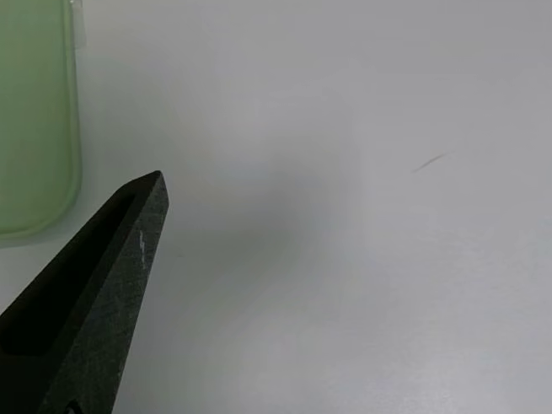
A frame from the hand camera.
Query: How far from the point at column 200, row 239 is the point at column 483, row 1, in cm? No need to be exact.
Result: 23 cm
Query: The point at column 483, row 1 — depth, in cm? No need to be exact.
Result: 33 cm
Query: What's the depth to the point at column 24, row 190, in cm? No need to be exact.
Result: 32 cm
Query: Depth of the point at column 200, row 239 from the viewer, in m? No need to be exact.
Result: 0.31 m
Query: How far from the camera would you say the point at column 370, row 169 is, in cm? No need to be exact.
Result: 32 cm
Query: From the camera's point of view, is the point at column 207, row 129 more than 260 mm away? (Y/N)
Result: Y
